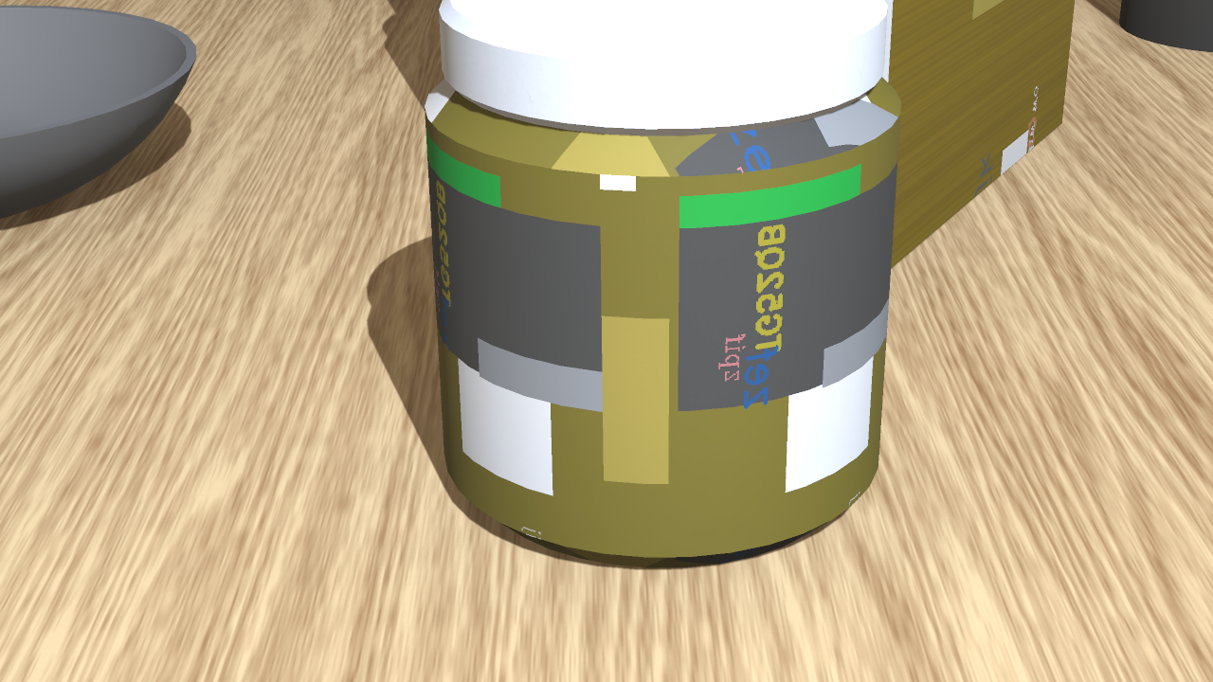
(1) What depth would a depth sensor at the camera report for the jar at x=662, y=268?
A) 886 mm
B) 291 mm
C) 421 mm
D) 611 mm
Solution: B
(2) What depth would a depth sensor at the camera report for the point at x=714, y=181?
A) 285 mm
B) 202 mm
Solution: A
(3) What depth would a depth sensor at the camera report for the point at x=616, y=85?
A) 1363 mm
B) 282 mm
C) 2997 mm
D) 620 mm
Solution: B
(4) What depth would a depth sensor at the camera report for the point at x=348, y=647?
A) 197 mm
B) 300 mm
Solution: B
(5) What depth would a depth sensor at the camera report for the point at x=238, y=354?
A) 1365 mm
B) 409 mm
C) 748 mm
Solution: B
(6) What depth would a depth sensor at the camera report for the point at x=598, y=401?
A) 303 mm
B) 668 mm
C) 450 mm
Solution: A
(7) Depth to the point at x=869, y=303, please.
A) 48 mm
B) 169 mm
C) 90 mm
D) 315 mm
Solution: D
